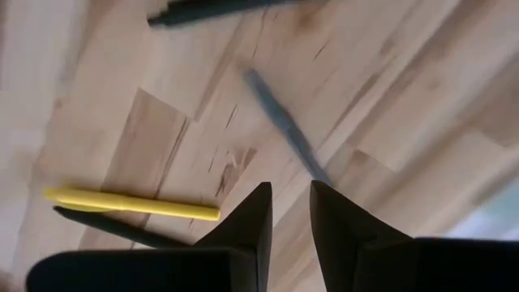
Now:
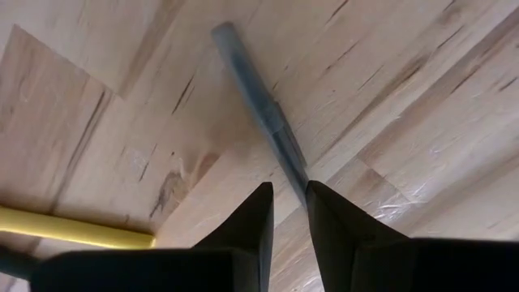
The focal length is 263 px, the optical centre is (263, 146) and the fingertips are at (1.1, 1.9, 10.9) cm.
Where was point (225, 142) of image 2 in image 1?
[260, 141]
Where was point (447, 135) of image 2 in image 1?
[405, 120]
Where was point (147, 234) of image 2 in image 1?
[215, 208]
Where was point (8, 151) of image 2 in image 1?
[132, 160]
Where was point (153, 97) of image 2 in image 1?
[214, 119]
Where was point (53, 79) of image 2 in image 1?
[158, 116]
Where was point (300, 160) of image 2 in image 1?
[309, 148]
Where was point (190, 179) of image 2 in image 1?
[240, 168]
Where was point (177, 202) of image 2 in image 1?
[232, 184]
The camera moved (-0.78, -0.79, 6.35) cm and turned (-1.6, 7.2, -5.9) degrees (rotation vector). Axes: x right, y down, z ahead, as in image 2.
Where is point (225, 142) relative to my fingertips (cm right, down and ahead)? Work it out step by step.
In image 1: (260, 141)
Lens distortion: small
Corrected for the turn = (260, 141) rotated by (1.6, -7.2, 5.9) degrees = (228, 132)
Disparity in y = 132 - 142 = -10 px
Pixels from centre = 132 - 146 = -14 px
Depth = (focal length * move down - pixels from centre * move ahead) / disparity = (263 * (-0.79) - (-14) * 6.35) / (-10) = (-207.77 - (-88.9)) / (-10) = -118.87 / (-10) = 11.9 cm
Right of the camera = (x - centre x) * depth / focal length = (225 - 263) * 11.9 / 263 = -1.7 cm
Down from the camera = (y - centre y) * depth / focal length = (142 - 146) * 11.9 / 263 = -0.2 cm
From the fingertips = (right, down, depth) - fingertips = (-1.7, -0.2, 11.9) - (1.1, 1.9, 10.9) = (-2.8, -2.1, 1.0) cm
If I closed now, would that point be between the fingertips? no
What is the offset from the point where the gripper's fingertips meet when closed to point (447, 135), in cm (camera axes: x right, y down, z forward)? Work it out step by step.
In image 1: (405, 120)
Lens distortion: small
Corrected for the turn = (405, 120) rotated by (1.6, -7.2, 5.9) degrees = (367, 127)
Disparity in x = 367 - 447 = -80 px
Pixels from centre = 367 - 263 = 104 px
Depth = (focal length * move right - pixels from centre * move ahead) / disparity = (263 * (-0.78) - 104 * 6.35) / (-80) = (-205.14 - 660.4) / (-80) = -865.54 / (-80) = 10.8 cm
Right of the camera = (x - centre x) * depth / focal length = (447 - 263) * 10.8 / 263 = 7.6 cm
Down from the camera = (y - centre y) * depth / focal length = (135 - 146) * 10.8 / 263 = -0.5 cm
From the fingertips = (right, down, depth) - fingertips = (7.6, -0.5, 10.8) - (1.1, 1.9, 10.9) = (6.5, -2.4, -0.1) cm
If I closed now, would that point be between the fingertips? no
